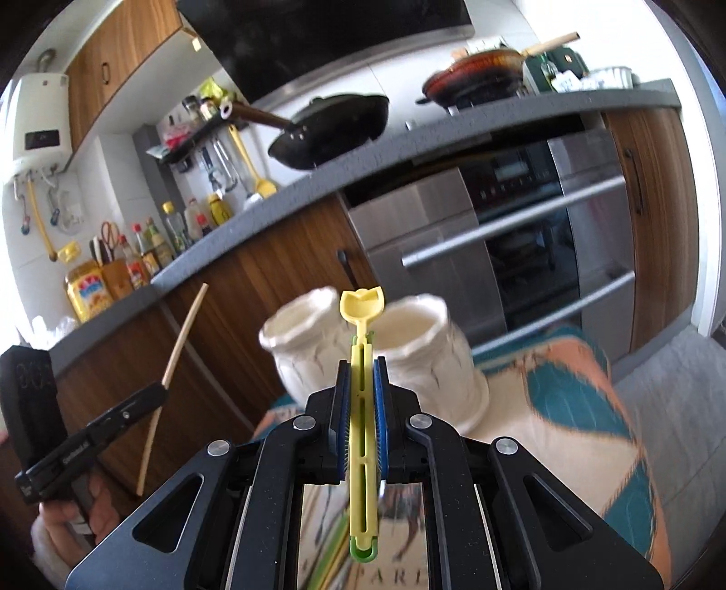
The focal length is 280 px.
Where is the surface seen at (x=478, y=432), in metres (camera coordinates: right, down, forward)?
(0.105, 0.122, 0.221)

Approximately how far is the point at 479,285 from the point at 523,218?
0.15 metres

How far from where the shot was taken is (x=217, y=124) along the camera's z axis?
810mm

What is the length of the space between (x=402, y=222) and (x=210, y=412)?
1.968 ft

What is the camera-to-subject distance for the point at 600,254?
43.2cm

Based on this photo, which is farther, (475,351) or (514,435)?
(475,351)

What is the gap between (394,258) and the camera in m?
0.47

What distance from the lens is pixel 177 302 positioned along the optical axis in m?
0.54

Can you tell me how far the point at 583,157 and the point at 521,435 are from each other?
518mm

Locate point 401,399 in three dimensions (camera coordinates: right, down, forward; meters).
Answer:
(0.014, 0.036, 0.096)

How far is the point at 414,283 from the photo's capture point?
48.8 centimetres

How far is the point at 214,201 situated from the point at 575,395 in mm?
1174

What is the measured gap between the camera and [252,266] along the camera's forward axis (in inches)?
19.43

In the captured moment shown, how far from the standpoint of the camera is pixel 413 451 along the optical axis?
0.239 feet

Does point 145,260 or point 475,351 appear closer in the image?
point 475,351

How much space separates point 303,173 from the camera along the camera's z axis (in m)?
0.94

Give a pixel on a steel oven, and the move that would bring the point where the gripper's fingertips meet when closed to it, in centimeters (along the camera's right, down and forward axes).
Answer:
(499, 254), offset (24.3, -11.8, 32.7)

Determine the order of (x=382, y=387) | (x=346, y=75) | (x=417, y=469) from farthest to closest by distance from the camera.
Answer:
(x=346, y=75) > (x=382, y=387) > (x=417, y=469)
